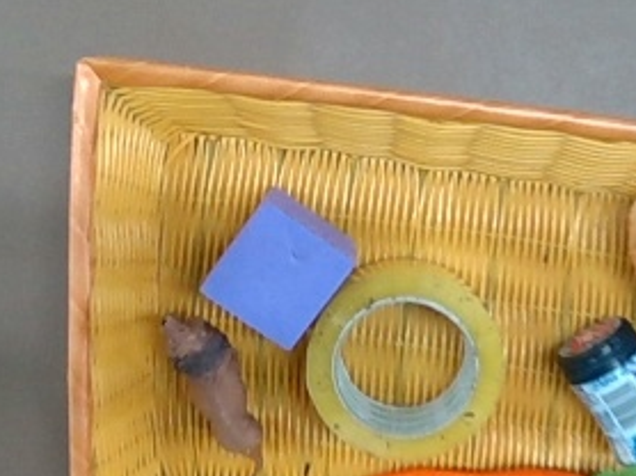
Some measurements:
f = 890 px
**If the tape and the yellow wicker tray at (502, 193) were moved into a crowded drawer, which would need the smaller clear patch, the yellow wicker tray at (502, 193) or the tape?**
the tape

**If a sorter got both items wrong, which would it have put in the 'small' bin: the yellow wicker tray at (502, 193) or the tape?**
the yellow wicker tray

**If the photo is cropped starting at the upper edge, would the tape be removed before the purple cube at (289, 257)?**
no

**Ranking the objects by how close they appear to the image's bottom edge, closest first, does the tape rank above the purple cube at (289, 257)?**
yes

